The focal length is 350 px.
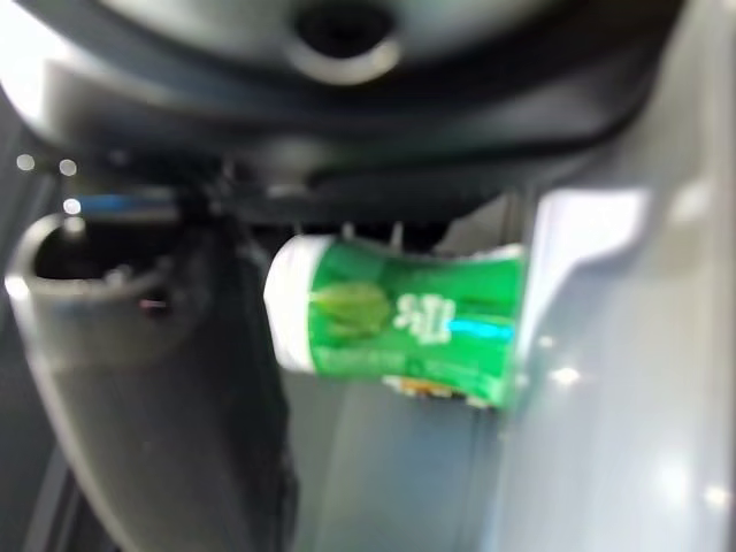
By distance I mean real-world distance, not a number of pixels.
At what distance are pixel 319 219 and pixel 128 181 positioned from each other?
33 mm

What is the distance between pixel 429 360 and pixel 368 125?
56 millimetres

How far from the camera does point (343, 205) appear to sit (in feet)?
0.21

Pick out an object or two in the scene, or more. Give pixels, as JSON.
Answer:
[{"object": "white lid", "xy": [294, 304]}]

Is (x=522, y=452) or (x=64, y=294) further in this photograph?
(x=522, y=452)

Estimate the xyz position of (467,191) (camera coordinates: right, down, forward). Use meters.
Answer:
(0.018, -0.017, 0.062)

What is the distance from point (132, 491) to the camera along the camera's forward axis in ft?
0.21

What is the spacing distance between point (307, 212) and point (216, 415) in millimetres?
42

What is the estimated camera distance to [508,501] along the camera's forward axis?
0.08m

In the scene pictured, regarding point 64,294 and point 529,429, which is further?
point 529,429

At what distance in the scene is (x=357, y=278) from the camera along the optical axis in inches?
3.17

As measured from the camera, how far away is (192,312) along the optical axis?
5.6 centimetres

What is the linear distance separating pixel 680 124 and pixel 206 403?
94 mm

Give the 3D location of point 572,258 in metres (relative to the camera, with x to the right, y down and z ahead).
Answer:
(0.042, -0.006, 0.071)

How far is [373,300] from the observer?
3.11 inches

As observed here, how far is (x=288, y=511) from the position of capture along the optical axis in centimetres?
8.3

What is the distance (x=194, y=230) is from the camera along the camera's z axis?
0.06 m
